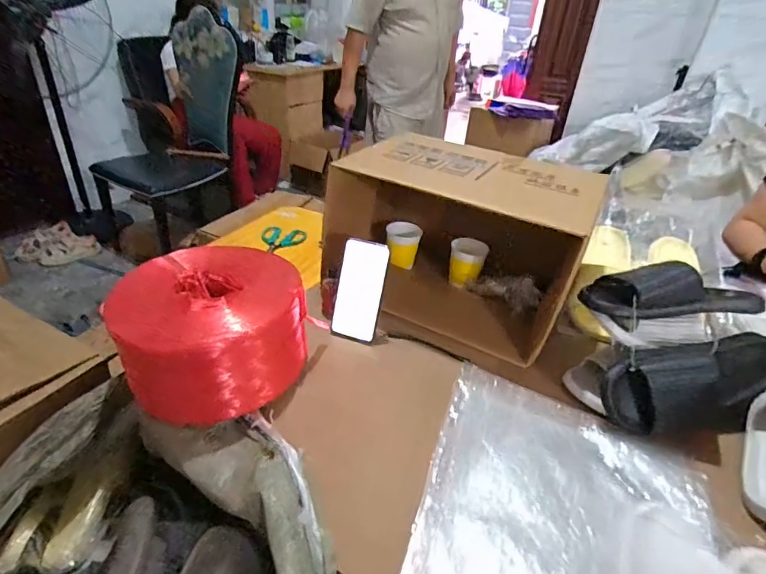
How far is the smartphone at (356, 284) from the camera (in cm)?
72.1
